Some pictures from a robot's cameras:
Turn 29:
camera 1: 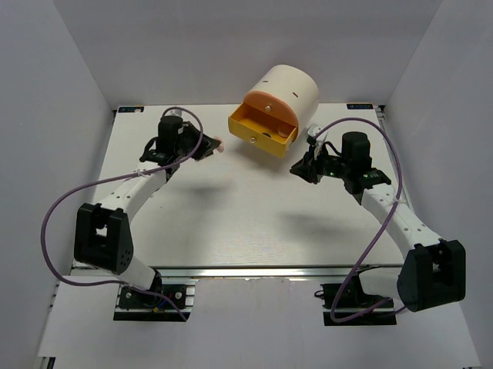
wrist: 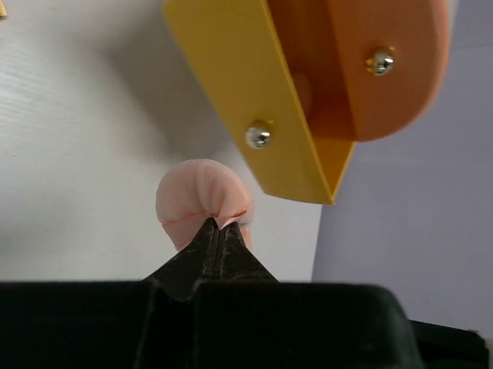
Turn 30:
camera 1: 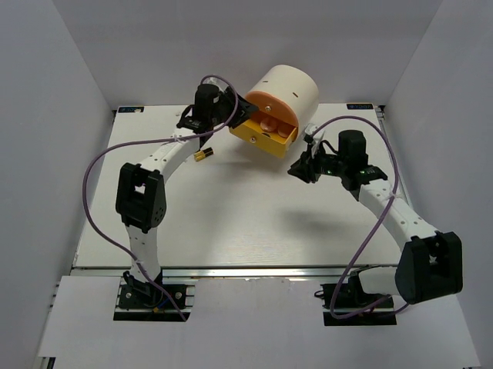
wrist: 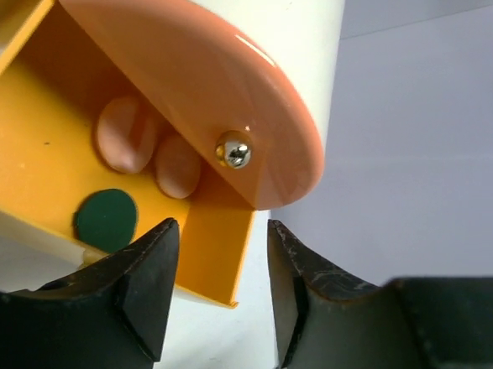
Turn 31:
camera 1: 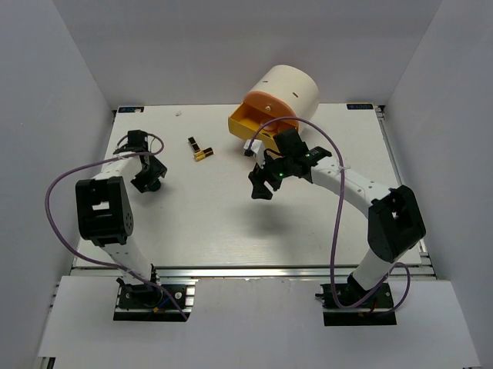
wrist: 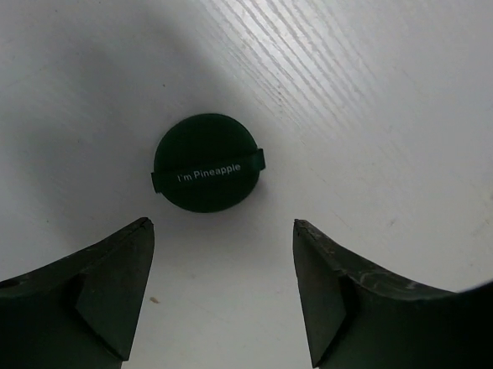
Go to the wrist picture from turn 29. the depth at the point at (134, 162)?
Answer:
13.2 inches.
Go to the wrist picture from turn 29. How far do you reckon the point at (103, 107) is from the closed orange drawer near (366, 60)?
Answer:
9.3 inches.
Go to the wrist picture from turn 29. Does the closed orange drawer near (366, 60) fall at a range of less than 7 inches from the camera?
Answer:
Nope.
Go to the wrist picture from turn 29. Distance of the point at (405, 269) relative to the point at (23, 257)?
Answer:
28.4 inches.
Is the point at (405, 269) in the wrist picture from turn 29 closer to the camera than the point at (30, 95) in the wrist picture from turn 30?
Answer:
Nope.
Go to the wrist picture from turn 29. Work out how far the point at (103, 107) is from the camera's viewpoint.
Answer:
11.8 inches.
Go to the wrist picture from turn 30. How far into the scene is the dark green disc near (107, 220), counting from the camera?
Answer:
9.2 inches.
